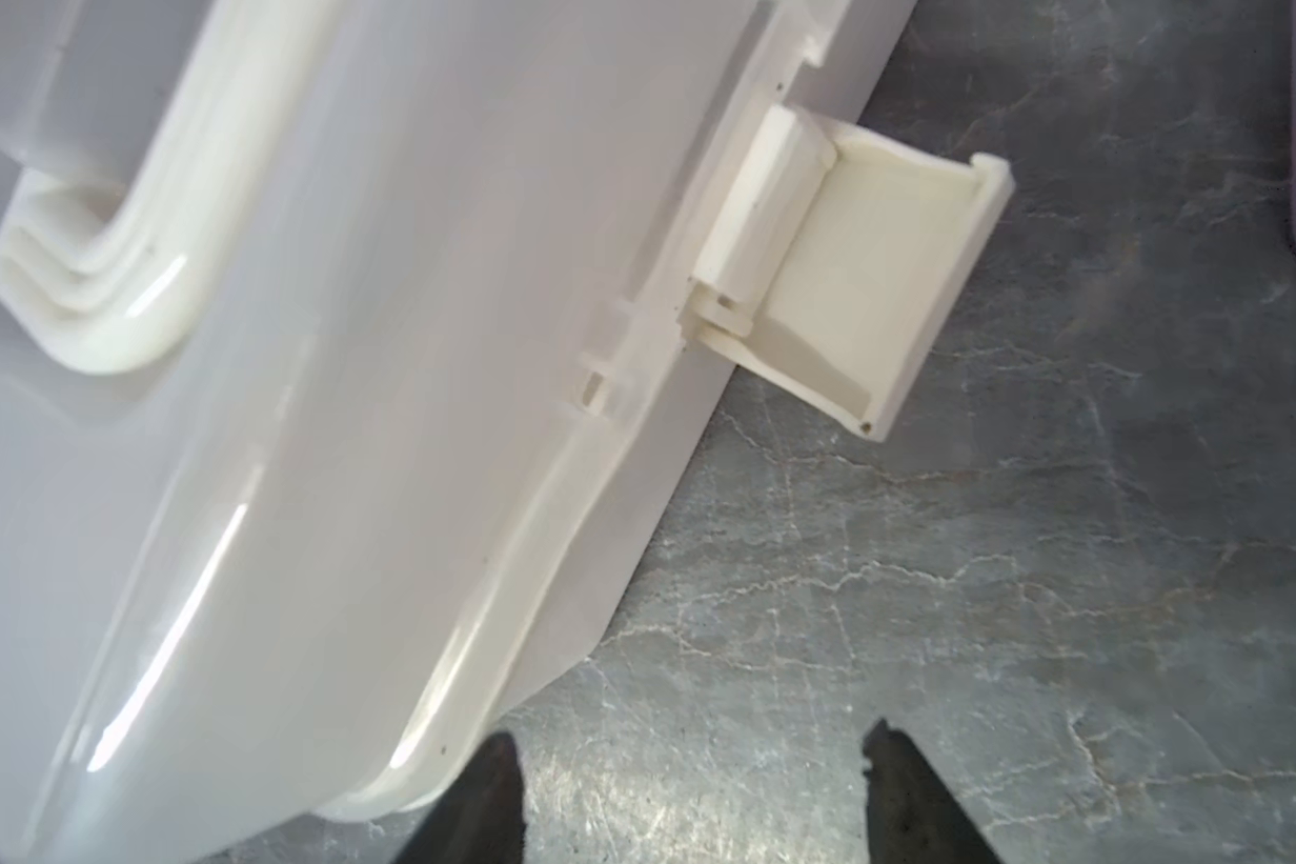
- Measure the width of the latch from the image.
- around 4.1 centimeters
